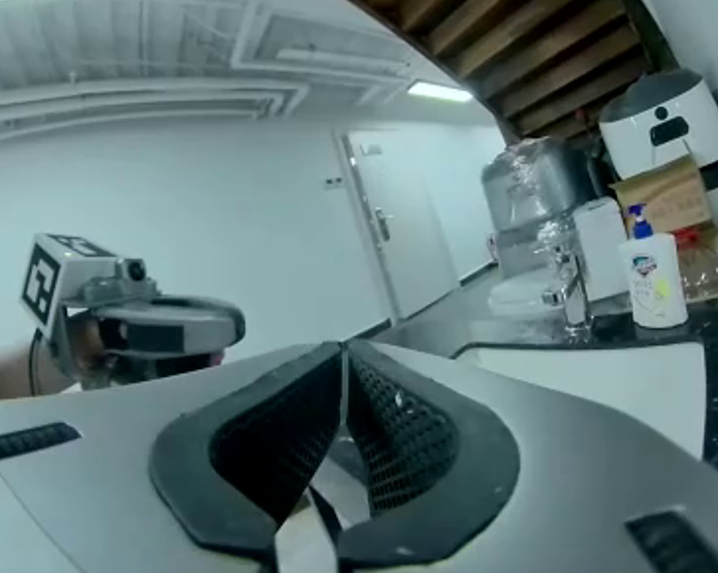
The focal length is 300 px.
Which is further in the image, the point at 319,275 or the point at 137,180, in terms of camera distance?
the point at 319,275

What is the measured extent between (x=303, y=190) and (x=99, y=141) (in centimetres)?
174.7

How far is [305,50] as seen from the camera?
1681 mm

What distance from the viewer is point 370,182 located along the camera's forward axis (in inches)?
112.14

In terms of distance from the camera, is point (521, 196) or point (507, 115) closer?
point (521, 196)

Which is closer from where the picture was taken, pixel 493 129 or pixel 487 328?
pixel 487 328

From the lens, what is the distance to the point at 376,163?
2.902 metres

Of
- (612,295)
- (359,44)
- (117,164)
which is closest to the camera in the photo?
(612,295)

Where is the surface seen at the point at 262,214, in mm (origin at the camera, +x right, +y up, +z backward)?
(-794, 564, -2315)

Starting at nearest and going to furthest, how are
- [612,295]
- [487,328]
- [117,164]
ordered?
1. [487,328]
2. [612,295]
3. [117,164]

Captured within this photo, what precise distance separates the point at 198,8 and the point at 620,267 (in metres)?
2.619

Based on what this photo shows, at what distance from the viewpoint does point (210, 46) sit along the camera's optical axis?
1.572 meters

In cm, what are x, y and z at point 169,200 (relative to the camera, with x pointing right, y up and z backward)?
(-143.2, 57.7, -193.8)

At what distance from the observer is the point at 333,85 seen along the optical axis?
8.642 ft

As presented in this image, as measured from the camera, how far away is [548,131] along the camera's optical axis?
200.8cm

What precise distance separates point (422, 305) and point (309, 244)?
4.372 ft

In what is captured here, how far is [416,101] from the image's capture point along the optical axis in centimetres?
332.0

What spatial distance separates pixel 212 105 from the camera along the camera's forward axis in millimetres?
1937

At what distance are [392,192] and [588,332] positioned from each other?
2.718 meters

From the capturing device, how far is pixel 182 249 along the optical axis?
200.9 centimetres

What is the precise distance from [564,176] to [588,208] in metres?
0.457

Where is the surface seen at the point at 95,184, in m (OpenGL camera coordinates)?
(-1.938, 0.621, -1.657)

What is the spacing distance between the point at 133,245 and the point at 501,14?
2.976 meters
